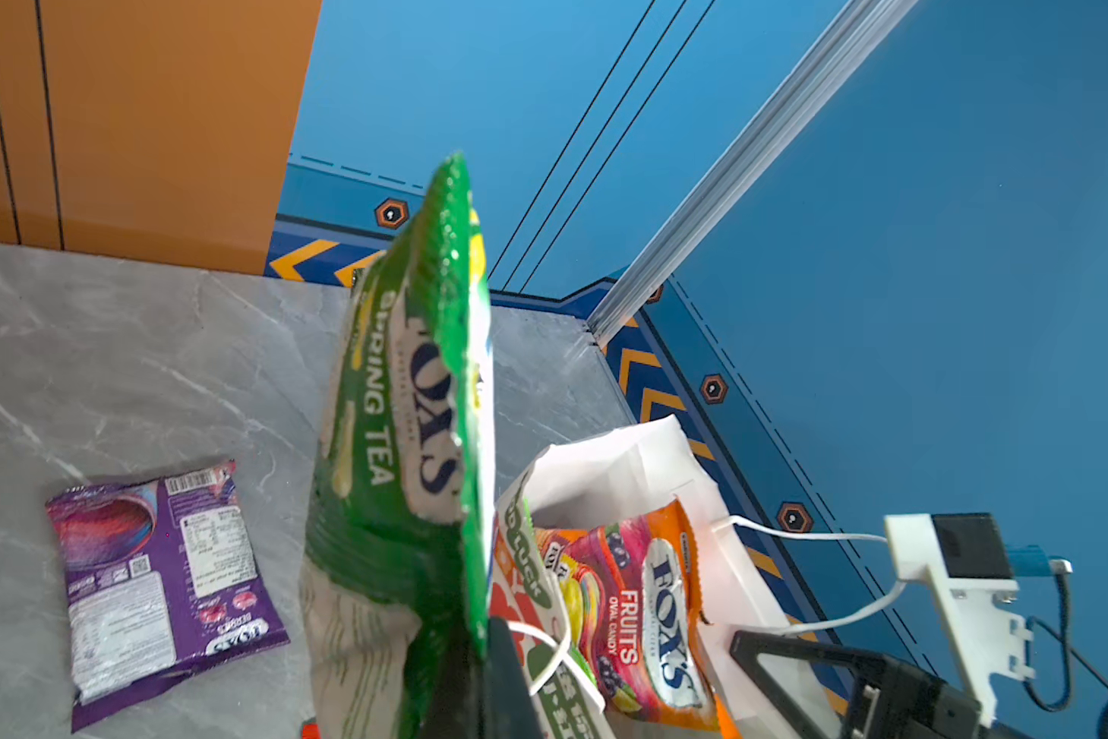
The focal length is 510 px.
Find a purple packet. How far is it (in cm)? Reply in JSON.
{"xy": [172, 607], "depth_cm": 37.8}
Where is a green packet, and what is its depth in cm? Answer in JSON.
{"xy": [400, 512], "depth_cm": 8.9}
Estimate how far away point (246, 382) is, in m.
0.545
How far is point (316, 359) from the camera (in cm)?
60.4
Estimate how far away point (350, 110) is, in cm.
54.0
